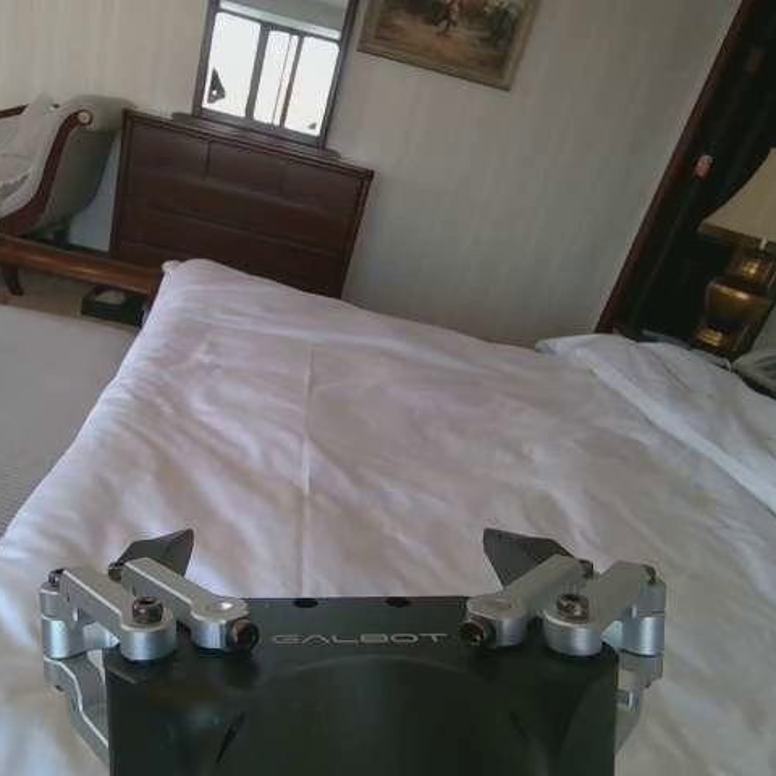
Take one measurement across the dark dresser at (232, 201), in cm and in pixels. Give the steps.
Physical size ≈ 114.0 cm
Endpoints: (118, 183), (359, 222)
Size in pixels = sqrt((359 - 118)^2 + (222 - 183)^2) = 244 px
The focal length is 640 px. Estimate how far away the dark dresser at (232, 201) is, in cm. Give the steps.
Depth = focal length * physical size / size in pixels = 640 * 114.0 / 244 = 299.0 cm
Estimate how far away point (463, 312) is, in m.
3.698
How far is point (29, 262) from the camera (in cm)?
160.4
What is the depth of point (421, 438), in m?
1.013
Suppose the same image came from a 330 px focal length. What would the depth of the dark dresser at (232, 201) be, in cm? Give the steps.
Depth = focal length * physical size / size in pixels = 330 * 114.0 / 244 = 154.2 cm
